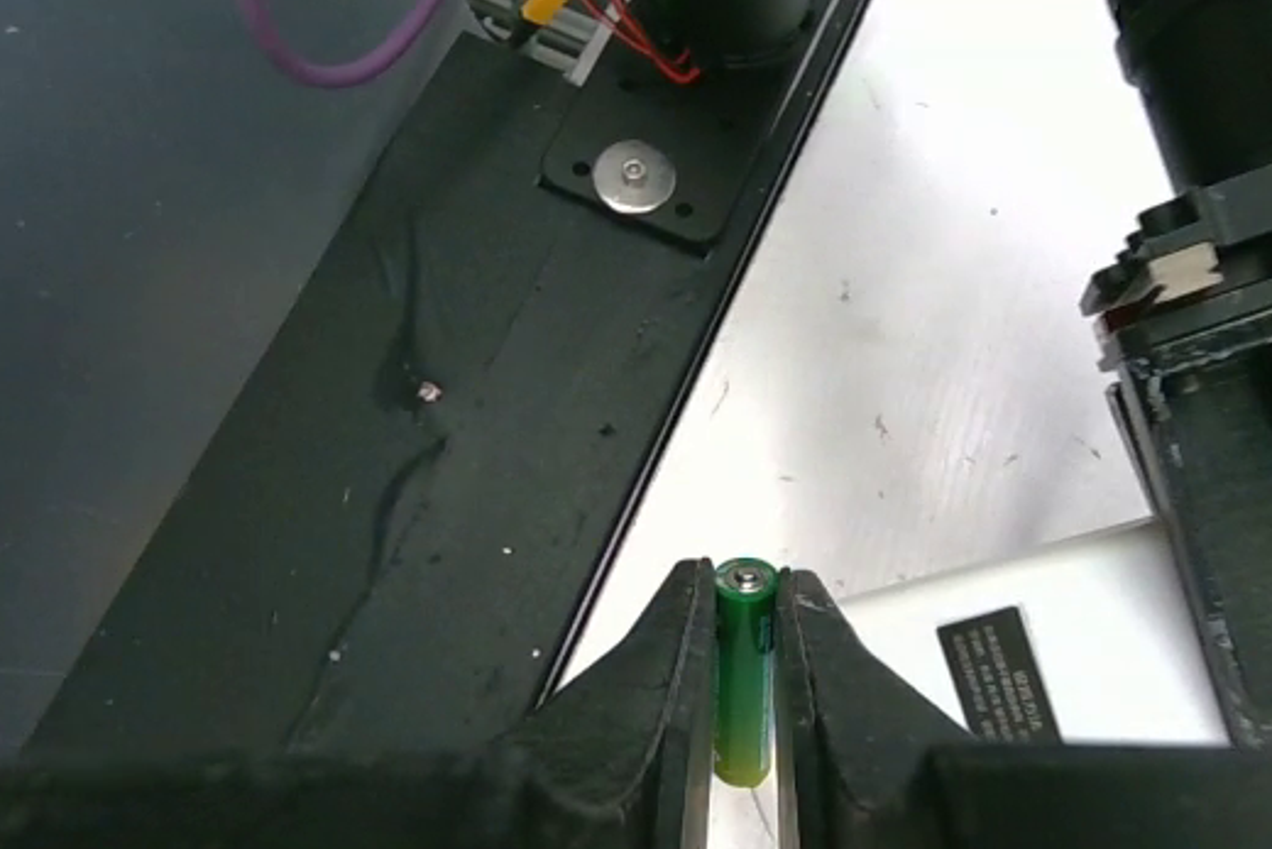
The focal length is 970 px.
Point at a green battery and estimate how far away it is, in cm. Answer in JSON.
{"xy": [744, 583], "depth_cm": 14.4}
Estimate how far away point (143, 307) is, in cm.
32.1
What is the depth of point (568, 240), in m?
0.34
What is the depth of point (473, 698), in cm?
29.9
